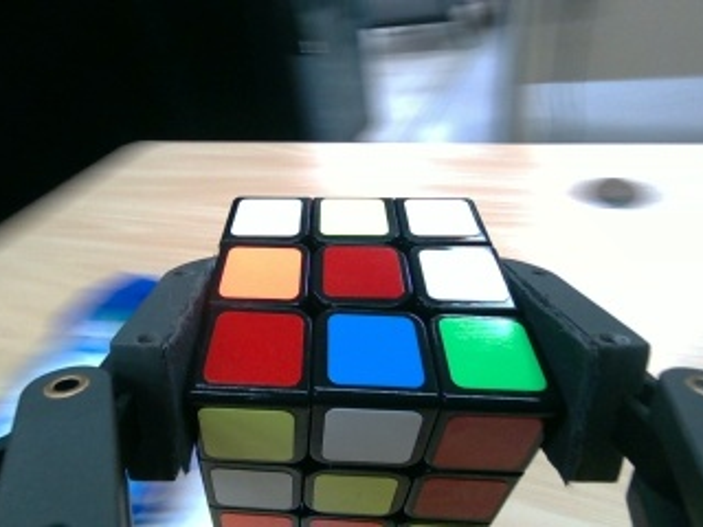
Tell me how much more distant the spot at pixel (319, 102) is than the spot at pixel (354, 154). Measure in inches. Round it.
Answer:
37
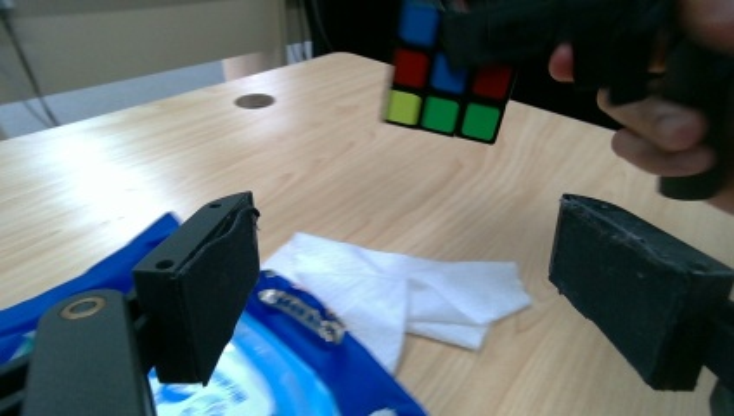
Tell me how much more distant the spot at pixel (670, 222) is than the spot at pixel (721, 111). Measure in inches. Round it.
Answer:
6
